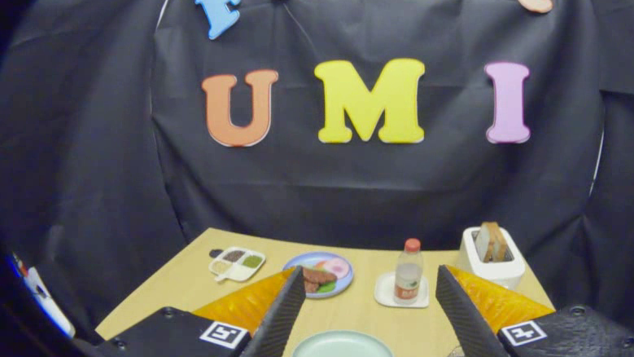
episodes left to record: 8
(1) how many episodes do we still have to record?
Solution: There are 8 episodes left to record.
(2) Find the distance between the white divided dish near <238, 262> and the camera.
Solution: About 76.8 cm.
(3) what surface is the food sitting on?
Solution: A light wood table
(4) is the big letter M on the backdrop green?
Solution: No, the letter M is yellow.
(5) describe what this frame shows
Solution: A two-jaw gripper with orange and black fingers faces a table with plates of food, a bottle and a toaster, with colourful letters on a black curtain behind.
